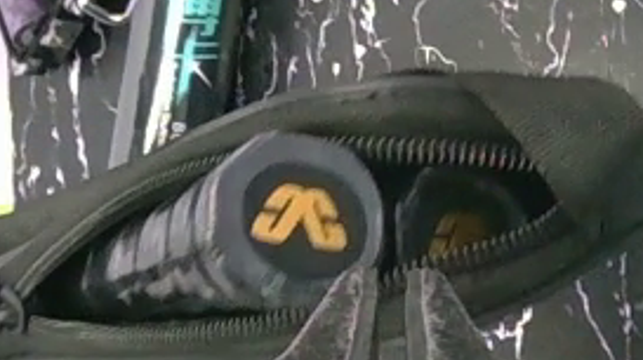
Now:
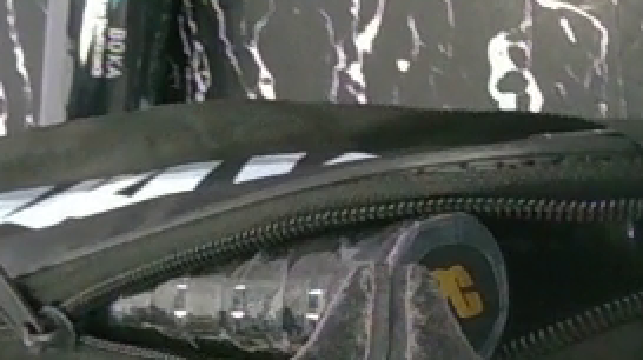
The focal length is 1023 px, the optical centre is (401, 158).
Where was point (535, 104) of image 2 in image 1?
hidden
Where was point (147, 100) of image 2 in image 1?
hidden
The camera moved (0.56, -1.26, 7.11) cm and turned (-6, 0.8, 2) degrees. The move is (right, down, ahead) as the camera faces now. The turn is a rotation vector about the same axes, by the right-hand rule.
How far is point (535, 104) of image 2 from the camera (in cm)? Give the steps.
Same point in image 1: hidden, so can't triangulate
Estimated depth ≈ 42.8 cm
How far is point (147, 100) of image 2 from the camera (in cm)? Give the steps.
Same point in image 1: hidden, so can't triangulate
Estimated depth ≈ 57.2 cm
